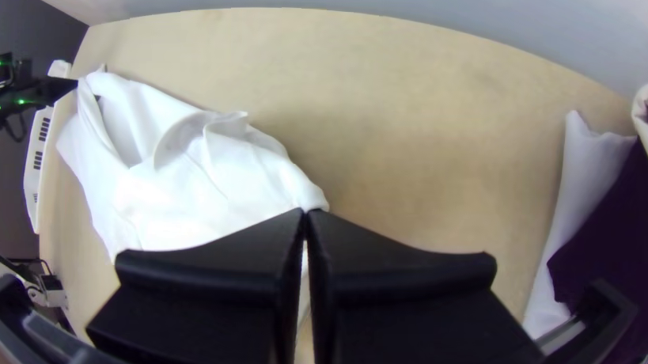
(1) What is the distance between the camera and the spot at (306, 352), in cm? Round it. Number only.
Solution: 20
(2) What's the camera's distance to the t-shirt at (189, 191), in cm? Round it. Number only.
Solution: 21
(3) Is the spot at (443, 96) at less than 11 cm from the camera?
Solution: no
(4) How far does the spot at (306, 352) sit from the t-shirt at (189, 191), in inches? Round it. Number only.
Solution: 7
